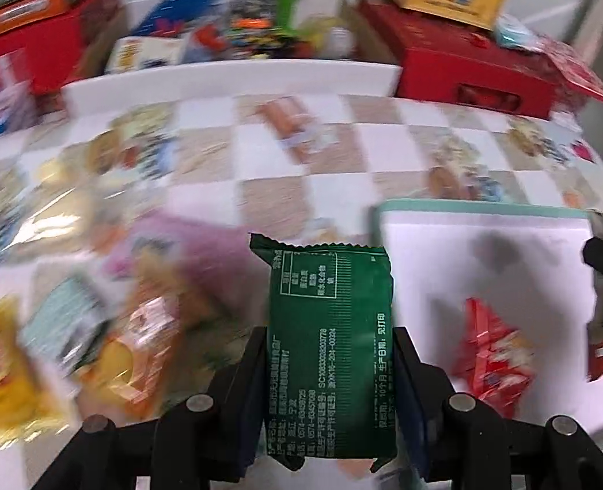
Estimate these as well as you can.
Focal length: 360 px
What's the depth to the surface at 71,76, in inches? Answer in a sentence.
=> Measured from the camera, the surface at 71,76 is 13.0 inches away.
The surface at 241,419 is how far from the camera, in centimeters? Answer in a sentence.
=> The range from the camera to the surface at 241,419 is 7.6 centimeters.
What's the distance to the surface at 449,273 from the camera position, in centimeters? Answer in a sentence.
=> In this image, the depth of the surface at 449,273 is roughly 26.9 centimeters.
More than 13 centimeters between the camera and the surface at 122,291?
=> yes
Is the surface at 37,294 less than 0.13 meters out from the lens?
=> no
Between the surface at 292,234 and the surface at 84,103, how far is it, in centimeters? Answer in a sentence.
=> The surface at 84,103 and the surface at 292,234 sit about 30.4 centimeters from each other.
